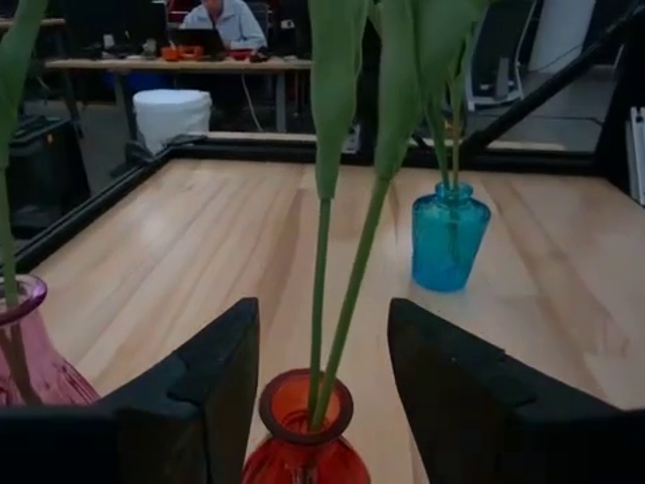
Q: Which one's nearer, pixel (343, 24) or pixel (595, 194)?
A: Pixel (343, 24)
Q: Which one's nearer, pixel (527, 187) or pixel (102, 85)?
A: Pixel (527, 187)
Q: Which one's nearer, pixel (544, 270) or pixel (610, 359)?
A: Pixel (610, 359)
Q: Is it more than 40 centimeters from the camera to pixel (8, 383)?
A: No
